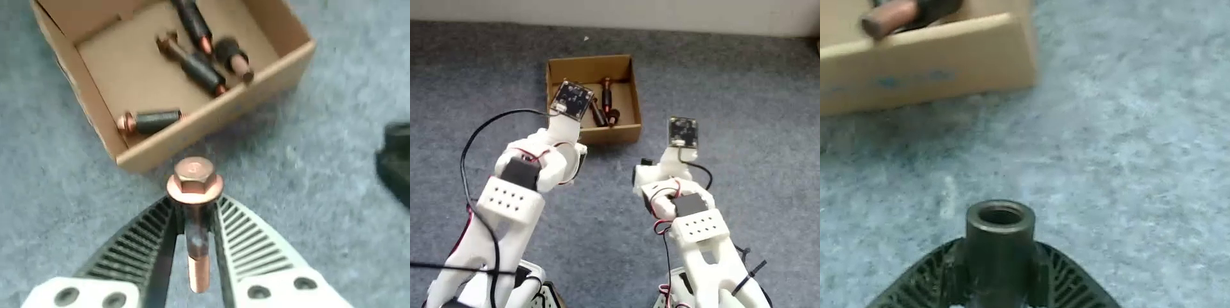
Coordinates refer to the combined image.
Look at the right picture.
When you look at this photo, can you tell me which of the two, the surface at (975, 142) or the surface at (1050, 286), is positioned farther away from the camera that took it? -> The surface at (975, 142).
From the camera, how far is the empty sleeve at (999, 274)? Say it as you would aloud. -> Ten centimetres.
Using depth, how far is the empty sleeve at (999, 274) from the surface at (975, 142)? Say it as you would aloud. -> Ten centimetres.
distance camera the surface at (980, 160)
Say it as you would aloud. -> Nineteen centimetres.
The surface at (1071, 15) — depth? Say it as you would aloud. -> Twenty centimetres.
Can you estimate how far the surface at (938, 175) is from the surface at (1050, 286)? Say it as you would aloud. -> Ten centimetres.
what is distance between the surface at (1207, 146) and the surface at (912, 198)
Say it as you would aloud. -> Thirteen centimetres.
